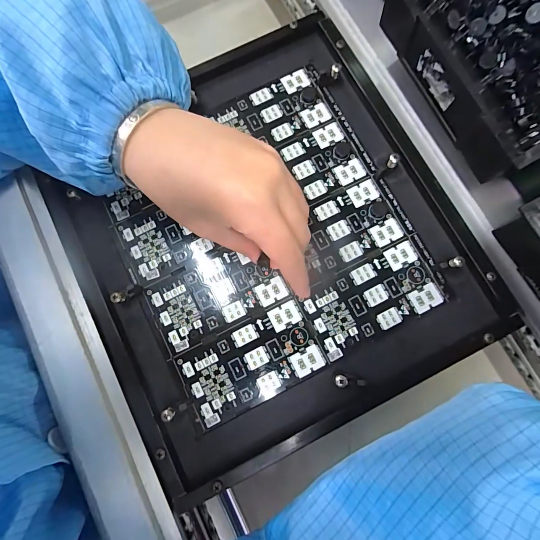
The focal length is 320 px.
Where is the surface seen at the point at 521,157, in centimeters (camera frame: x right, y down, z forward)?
(14.0, -6.3, 17.8)

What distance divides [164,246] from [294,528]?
198mm

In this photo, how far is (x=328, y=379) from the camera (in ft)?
0.750

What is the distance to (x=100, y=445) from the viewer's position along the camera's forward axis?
0.217 m

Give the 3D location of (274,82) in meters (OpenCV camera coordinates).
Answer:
(0.004, -0.159, 0.272)

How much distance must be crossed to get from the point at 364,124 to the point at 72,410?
307 mm

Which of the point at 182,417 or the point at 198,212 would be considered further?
the point at 182,417

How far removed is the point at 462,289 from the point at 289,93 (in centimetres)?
21.1

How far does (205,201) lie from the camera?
0.170m

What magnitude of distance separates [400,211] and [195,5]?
1.308 feet

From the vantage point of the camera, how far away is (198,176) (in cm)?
16.5

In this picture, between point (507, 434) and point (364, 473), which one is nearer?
point (507, 434)

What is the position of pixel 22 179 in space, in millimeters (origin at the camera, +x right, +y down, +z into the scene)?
(-194, -71, 251)

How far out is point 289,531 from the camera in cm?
17.3

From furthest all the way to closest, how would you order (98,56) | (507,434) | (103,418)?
(103,418) → (98,56) → (507,434)

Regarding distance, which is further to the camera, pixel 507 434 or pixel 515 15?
pixel 515 15

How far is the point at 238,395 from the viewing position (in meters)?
0.228

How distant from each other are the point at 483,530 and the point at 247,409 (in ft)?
0.474

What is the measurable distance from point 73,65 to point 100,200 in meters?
0.123

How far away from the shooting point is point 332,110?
267mm

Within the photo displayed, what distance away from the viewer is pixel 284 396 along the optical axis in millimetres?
228

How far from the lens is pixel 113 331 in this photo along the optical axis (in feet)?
0.773

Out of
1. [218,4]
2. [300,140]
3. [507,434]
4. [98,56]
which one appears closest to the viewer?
[507,434]
